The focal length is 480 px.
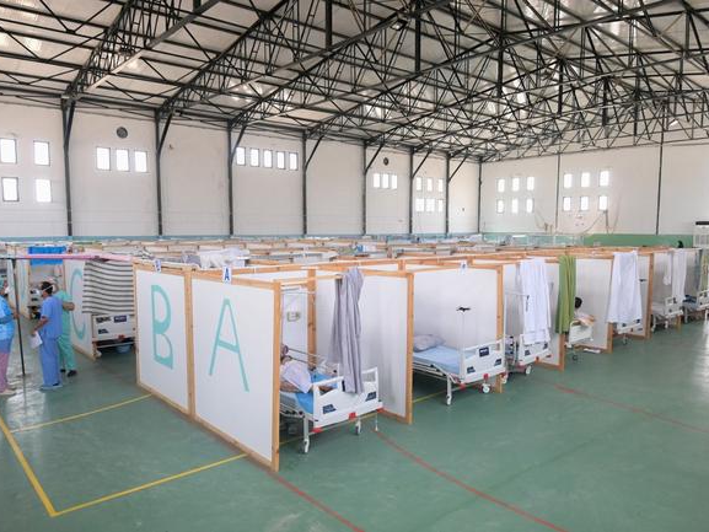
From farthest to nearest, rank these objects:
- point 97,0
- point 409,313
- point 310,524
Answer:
point 97,0, point 409,313, point 310,524

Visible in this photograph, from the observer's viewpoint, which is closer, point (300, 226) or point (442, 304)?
point (442, 304)

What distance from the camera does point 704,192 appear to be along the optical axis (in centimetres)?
2959

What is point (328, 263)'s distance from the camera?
314 inches

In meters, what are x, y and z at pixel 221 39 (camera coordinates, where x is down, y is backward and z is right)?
(-8.43, -17.89, -4.95)

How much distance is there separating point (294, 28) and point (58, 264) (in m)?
11.1

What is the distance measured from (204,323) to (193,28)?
1426 centimetres

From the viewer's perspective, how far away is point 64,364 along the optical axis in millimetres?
8926

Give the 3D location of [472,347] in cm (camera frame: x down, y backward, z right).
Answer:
(129, -759, 187)

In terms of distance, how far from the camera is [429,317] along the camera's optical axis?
8.87m

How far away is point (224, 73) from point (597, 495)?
19787 mm

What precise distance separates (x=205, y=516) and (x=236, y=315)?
85.4 inches

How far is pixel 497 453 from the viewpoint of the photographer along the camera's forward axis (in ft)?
19.1

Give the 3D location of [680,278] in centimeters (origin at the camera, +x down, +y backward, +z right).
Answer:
(34, -1337, 913)

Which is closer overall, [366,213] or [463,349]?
[463,349]

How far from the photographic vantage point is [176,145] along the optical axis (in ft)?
82.2

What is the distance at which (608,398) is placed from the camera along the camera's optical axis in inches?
308

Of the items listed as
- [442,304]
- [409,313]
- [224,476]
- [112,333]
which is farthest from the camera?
[112,333]

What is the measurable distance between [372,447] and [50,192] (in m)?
22.1

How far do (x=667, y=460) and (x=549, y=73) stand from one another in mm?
18680

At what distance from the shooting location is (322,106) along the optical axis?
25856 mm

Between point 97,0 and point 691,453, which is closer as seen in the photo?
point 691,453

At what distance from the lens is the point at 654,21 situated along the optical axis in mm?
14971
